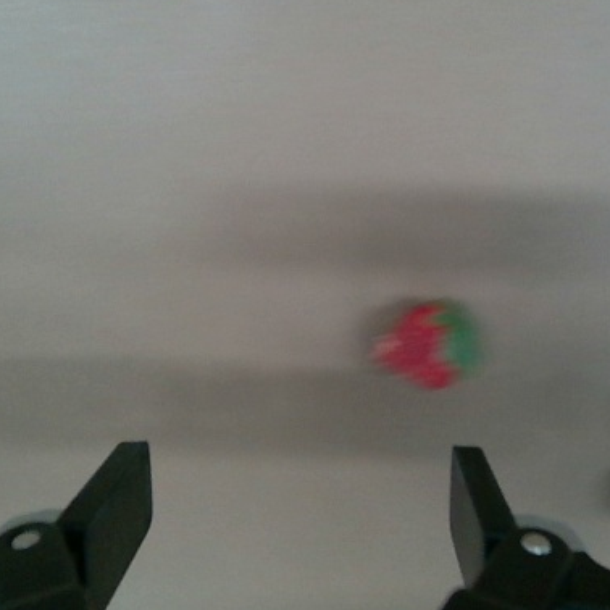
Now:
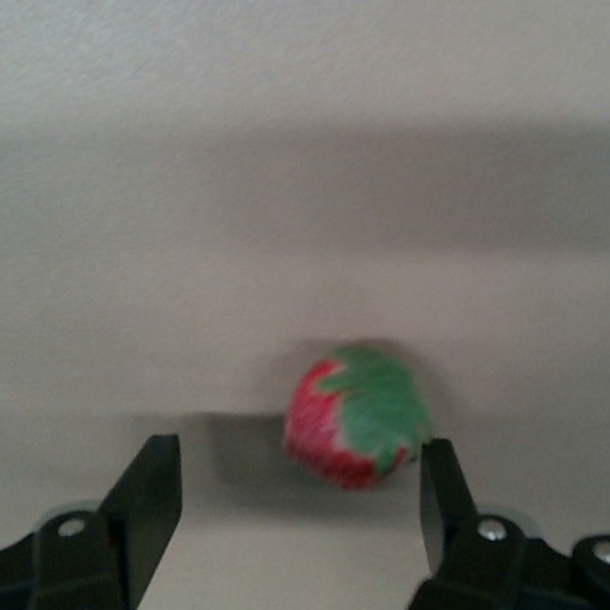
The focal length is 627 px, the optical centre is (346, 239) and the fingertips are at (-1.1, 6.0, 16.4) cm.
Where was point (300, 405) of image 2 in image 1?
[406, 331]
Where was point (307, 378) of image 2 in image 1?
[412, 314]
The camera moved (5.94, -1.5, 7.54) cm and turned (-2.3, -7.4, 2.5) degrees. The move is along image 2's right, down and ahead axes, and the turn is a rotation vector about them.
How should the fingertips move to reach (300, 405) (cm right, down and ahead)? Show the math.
Match in image 1: (406, 331)
Lens distortion: small
With the camera's turn undone = (406, 331) rotated by (2.3, 7.4, -2.5) degrees = (492, 303)
Parallax in x = 492 - 300 = 192 px
Pixels from centre = 492 - 346 = 146 px
Depth = (focal length * move right - pixels from centre * move ahead) / parallax = (627 * 5.94 - 146 * 7.54) / 192 = (3724.38 - 1100.84) / 192 = 2623.54 / 192 = 13.7 cm
Right of the camera = (x - centre x) * depth / focal length = (300 - 346) * 13.7 / 627 = -1.0 cm
Down from the camera = (y - centre y) * depth / focal length = (405 - 239) * 13.7 / 627 = 3.6 cm
Offset = (right, down, depth) - fingertips = (-1.0, 3.6, 13.7) - (-1.1, 6.0, 16.4) = (0.1, -2.4, -2.7) cm
Between the fingers? no
